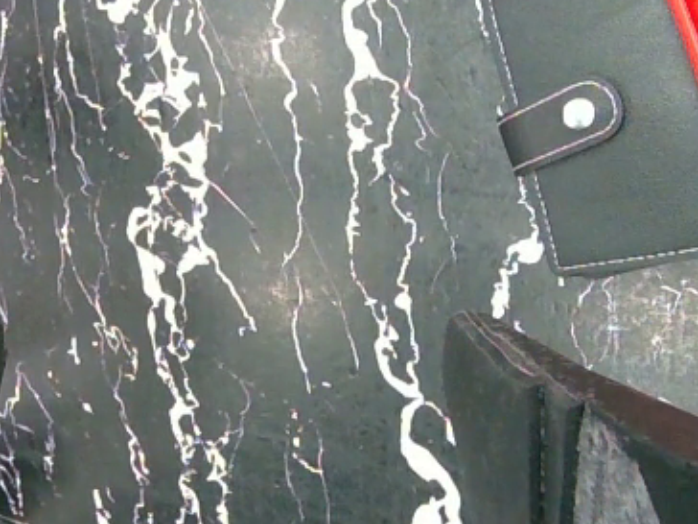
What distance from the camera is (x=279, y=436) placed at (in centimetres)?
36.3

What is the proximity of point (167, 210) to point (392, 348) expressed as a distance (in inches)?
5.19

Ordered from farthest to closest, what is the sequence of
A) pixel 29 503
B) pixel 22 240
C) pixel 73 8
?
pixel 29 503
pixel 22 240
pixel 73 8

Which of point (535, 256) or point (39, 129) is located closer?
point (535, 256)

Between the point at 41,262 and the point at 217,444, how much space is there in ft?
0.495

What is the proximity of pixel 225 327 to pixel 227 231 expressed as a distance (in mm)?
48

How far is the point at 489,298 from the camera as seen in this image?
11.71 inches

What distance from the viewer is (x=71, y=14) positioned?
0.372m

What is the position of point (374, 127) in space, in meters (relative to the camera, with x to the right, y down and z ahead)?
(0.010, -0.054, 0.305)

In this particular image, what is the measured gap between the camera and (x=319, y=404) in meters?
0.347

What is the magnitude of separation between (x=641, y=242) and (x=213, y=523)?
263 millimetres

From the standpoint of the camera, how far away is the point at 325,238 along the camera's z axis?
0.327 metres

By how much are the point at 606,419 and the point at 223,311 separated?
0.938 feet

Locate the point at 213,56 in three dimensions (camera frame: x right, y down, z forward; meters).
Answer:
(-0.061, -0.093, 0.335)

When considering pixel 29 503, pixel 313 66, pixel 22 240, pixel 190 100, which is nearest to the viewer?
pixel 313 66

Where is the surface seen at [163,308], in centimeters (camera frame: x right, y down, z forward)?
(-9.6, 2.4, 38.3)

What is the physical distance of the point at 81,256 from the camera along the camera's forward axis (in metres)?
0.406

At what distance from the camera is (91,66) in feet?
1.224

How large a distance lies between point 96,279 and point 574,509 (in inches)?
13.77

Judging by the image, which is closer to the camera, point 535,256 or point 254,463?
point 535,256

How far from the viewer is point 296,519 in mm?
368

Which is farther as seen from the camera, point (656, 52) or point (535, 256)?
point (535, 256)

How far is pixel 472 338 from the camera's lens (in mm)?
135
